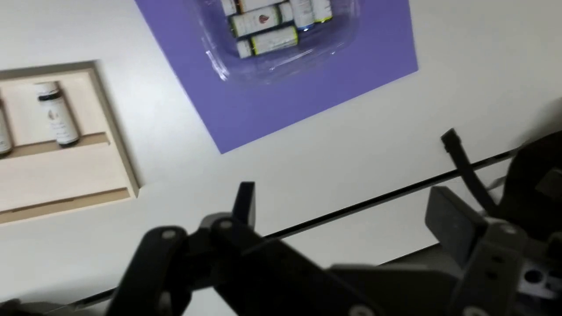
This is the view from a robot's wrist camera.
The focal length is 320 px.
[request] What's the depth to the purple mat @ (264, 114)?
[reply] 47.2cm.
[request] Quick one: the lone bottle @ (57, 116) or pixel (366, 286), which is farther out from the camera?
[reply] The lone bottle @ (57, 116).
[request] Can you measure the lone bottle @ (57, 116) to the purple mat @ (264, 114)?
[reply] 25.9cm.
[request] Work out how far pixel (30, 41) is from pixel (247, 130).
[reply] 27.5cm.
[request] the camera and pixel (94, 157) less than 30cm apart? (Y/N)
[reply] N.
[request] Depth-wise, pixel (30, 41) or pixel (142, 173): which comes first?
[reply] Pixel (30, 41).
[request] how far away is pixel (366, 286) from pixel (143, 120)
[reply] 41.6cm.
[request] how far is pixel (142, 173) from pixel (435, 142) in real life
[reply] 48.8cm.
